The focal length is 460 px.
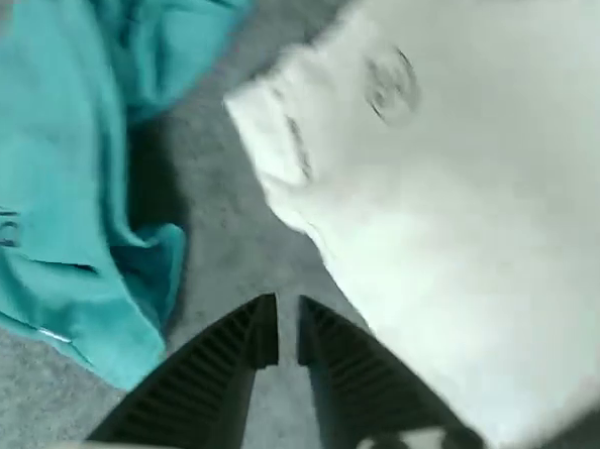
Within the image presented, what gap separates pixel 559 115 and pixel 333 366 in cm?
16.3

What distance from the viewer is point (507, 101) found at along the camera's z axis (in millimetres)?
202

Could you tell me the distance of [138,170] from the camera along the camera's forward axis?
9.72 inches

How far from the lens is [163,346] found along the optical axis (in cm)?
23.4

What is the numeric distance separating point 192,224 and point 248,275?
0.041 meters

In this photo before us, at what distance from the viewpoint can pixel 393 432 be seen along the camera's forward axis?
0.267 feet

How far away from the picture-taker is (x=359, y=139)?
218 millimetres

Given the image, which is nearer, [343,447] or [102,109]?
[343,447]

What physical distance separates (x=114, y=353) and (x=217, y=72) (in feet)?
0.516

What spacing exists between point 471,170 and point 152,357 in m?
0.184

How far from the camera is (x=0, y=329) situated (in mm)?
282

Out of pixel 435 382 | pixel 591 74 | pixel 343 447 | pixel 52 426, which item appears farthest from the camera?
pixel 52 426

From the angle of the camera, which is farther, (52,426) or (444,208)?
(52,426)

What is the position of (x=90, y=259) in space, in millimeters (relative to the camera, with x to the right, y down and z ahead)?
(-95, 16, 208)

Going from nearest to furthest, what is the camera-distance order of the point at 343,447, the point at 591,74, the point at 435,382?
1. the point at 343,447
2. the point at 591,74
3. the point at 435,382

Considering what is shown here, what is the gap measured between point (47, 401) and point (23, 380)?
0.067 feet

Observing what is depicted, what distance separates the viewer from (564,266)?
0.205 meters

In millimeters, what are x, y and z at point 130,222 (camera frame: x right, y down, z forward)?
(-93, -1, 252)

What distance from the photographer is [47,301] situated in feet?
0.822

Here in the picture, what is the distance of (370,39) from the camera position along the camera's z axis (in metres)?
0.211

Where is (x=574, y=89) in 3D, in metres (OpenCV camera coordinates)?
(0.117, -0.058, 0.195)

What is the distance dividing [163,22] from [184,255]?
4.60 inches

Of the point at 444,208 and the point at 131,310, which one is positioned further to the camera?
the point at 131,310
